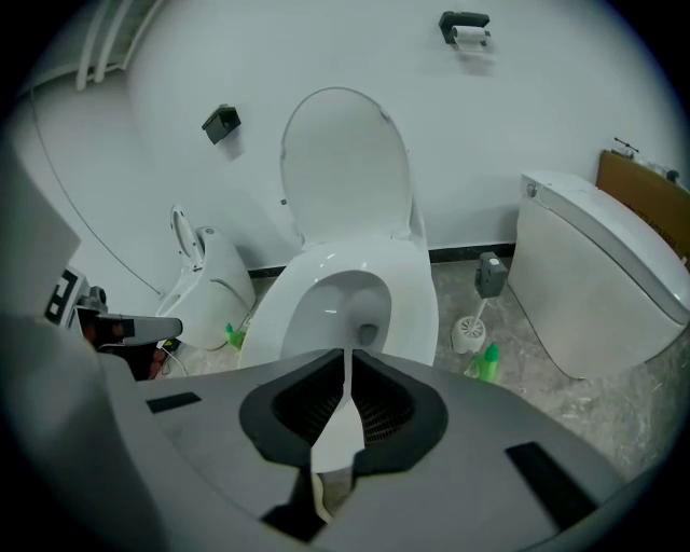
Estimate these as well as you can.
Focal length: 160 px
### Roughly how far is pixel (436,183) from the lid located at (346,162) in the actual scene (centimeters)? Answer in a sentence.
A straight line from pixel (436,183) to the lid located at (346,162) would be 46.1 cm long.

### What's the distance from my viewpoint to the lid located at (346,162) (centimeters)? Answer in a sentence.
The camera is separated from the lid located at (346,162) by 36.7 cm.

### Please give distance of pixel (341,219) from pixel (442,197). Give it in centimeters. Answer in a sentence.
The vector from pixel (341,219) to pixel (442,197) has a length of 51.6 cm.

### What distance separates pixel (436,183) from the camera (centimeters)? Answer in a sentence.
Pixel (436,183) lies at roughly 60.2 cm from the camera.

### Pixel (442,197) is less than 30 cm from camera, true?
No

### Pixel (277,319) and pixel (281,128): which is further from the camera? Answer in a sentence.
Of pixel (277,319) and pixel (281,128), the one with the larger depth is pixel (281,128).

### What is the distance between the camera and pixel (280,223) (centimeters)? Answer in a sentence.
The depth at pixel (280,223) is 92.8 cm.

